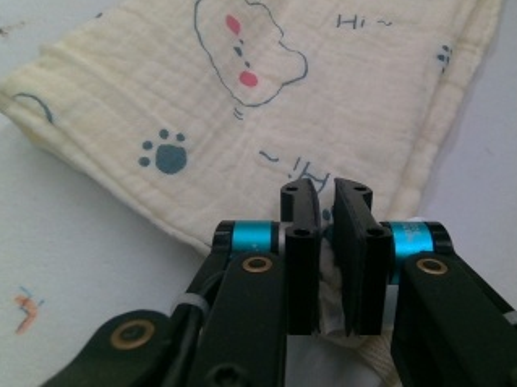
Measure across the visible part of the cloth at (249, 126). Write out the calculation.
True span ~ 15.3 cm
Edges: (17, 126), (451, 126)
Span in the image = 451 - 17 = 434 px
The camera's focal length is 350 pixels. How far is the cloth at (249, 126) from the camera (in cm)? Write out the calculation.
Distance from the camera = focal length * true span / span in the image = 350 * 15.3 / 434 = 12.3 cm
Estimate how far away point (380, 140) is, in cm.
12.4
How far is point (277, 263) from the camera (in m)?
0.068
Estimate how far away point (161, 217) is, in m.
0.096
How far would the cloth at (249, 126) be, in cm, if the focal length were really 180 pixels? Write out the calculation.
Distance from the camera = focal length * true span / span in the image = 180 * 15.3 / 434 = 6.3 cm
